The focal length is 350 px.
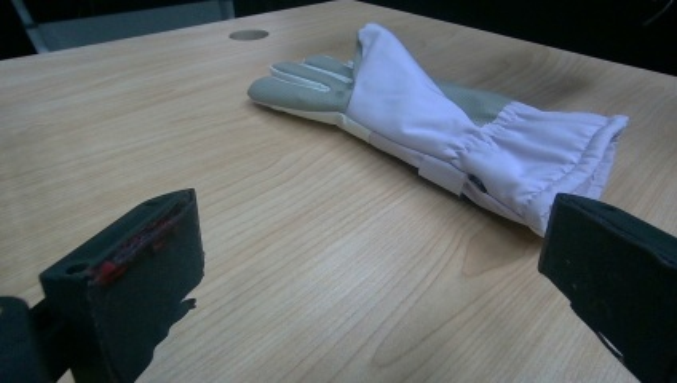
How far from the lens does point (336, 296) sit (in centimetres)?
14.5

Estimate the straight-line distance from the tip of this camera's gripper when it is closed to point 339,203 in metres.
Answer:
0.080

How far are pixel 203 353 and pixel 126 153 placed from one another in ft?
0.521

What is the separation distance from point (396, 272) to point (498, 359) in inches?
2.01

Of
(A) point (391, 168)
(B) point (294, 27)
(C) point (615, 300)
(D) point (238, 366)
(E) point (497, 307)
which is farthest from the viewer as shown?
(B) point (294, 27)

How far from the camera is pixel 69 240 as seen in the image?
0.549 feet

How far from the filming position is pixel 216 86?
12.33 inches

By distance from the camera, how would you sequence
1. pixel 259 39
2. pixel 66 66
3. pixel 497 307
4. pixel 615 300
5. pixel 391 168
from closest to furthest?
pixel 615 300 < pixel 497 307 < pixel 391 168 < pixel 66 66 < pixel 259 39

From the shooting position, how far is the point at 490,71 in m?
0.347

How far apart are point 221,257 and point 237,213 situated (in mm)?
30

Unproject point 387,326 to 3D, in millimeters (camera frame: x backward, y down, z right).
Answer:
(-135, 53, 20)

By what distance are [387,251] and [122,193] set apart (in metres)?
0.151

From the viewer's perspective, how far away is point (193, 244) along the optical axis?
87 millimetres

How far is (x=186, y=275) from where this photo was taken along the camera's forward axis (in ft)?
0.274

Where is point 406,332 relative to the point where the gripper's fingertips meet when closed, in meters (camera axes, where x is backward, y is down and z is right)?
(-0.021, 0.048, 0.016)

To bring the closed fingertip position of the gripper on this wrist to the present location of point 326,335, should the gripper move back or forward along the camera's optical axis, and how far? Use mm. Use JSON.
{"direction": "forward", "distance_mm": 19}

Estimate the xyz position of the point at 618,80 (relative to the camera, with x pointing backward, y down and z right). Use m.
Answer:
(-0.333, -0.107, 0.274)

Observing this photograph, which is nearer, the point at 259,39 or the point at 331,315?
the point at 331,315

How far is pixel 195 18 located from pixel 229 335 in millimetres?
1757

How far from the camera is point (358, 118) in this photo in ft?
0.728

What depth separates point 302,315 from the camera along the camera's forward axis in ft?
0.453

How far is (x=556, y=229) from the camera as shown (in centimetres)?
8.3

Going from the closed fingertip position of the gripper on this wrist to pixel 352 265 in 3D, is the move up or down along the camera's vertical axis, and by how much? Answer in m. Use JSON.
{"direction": "down", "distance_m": 0.028}

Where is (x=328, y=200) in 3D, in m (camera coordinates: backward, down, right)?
(-0.194, 0.005, -0.005)

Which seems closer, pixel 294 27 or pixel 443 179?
pixel 443 179

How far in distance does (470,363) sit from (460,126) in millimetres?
118

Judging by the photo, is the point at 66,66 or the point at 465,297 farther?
the point at 66,66
